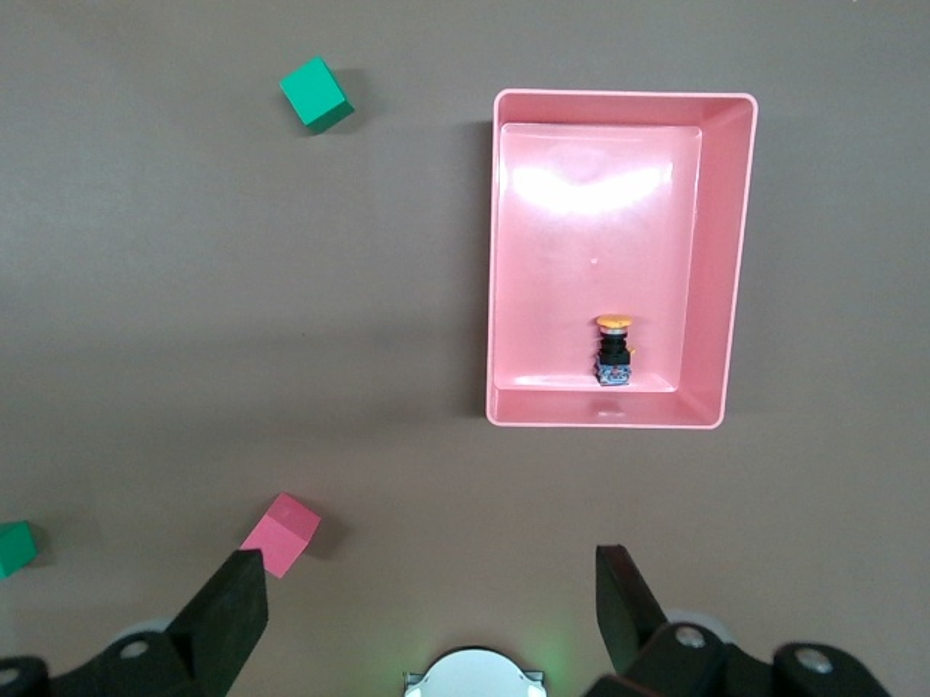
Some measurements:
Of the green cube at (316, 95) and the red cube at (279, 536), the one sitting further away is the red cube.
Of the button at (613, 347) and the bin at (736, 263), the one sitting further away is the button.
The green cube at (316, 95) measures 51 millimetres across.
